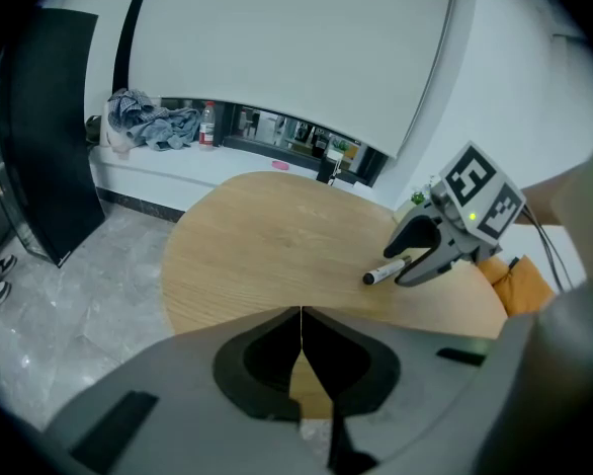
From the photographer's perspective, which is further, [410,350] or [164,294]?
[164,294]

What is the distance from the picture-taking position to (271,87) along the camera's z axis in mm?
479

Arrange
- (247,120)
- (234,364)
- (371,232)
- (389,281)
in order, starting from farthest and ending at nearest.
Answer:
(247,120), (371,232), (389,281), (234,364)

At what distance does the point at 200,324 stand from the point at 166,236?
80.7cm

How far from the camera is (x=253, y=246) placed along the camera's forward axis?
0.181 meters

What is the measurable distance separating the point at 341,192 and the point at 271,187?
8.93 inches

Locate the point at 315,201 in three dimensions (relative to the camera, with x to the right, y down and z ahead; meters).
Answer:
(0.042, -0.083, 0.338)

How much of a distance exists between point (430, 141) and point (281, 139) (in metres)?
0.861

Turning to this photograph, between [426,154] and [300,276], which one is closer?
[300,276]

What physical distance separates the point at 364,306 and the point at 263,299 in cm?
11.4

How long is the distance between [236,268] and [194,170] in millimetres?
624

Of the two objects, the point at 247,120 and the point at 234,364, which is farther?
the point at 247,120

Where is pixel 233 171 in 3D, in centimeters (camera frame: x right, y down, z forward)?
(-25.8, -26.5, 56.3)

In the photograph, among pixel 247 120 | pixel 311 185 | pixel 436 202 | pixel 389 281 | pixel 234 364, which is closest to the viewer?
pixel 234 364

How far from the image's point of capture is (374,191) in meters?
0.787

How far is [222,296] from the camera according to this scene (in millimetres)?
125

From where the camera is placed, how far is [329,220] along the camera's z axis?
0.287 meters

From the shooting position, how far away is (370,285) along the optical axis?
7.42 inches

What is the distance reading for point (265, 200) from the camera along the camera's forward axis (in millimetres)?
275

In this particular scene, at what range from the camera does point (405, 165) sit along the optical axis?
57.1 cm

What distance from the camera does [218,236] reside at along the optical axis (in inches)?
6.89

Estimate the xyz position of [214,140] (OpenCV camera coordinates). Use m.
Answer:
(-0.437, -0.507, 0.660)

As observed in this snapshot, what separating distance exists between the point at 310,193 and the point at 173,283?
12.62 inches
